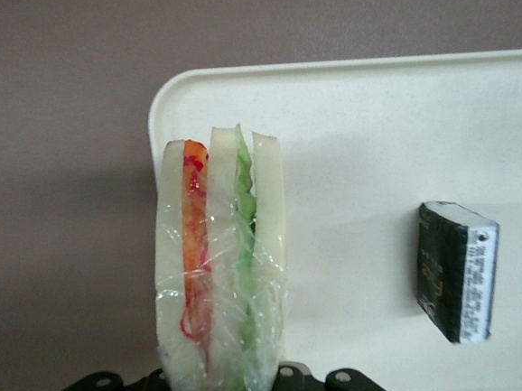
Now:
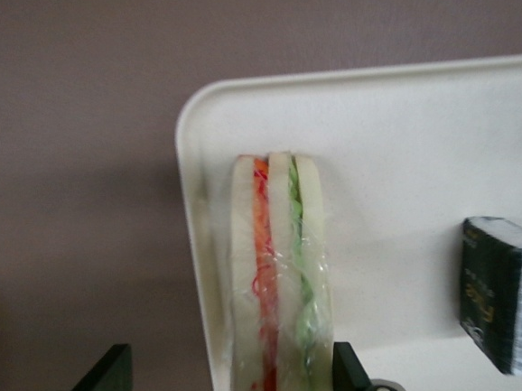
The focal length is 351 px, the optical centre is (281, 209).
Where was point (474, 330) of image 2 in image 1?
[428, 305]
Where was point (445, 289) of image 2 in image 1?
[404, 270]
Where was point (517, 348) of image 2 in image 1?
[464, 318]
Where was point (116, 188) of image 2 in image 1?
[89, 172]
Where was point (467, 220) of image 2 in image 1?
[423, 204]
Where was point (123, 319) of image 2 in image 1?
[96, 301]
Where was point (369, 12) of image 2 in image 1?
[332, 9]
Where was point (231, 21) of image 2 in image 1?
[202, 13]
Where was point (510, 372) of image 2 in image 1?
[458, 341]
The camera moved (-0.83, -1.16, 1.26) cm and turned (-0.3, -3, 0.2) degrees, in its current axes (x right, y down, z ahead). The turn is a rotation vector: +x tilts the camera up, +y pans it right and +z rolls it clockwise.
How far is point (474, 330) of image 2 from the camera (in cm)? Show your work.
Same point in image 1: (428, 305)
Lens distortion: small
Corrected for the turn = (428, 305) rotated by (0.3, 3, -0.2) degrees = (450, 305)
Shift in y = 305 - 330 = -25 px
Pixels from centre = 305 - 209 = 96 px
Depth = (focal length * move down - pixels from centre * move ahead) / shift = (351 * (-1.16) - 96 * 1.26) / (-25) = (-407.16 - 120.96) / (-25) = -528.12 / (-25) = 21.1 cm
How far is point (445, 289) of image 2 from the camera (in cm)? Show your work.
Same point in image 1: (404, 270)
Lens distortion: small
Corrected for the turn = (404, 270) rotated by (0.3, 3, -0.2) degrees = (425, 269)
Shift in x = 425 - 445 = -20 px
Pixels from centre = 425 - 281 = 144 px
Depth = (focal length * move right - pixels from centre * move ahead) / shift = (351 * (-0.83) - 144 * 1.26) / (-20) = (-291.33 - 181.44) / (-20) = -472.77 / (-20) = 23.6 cm
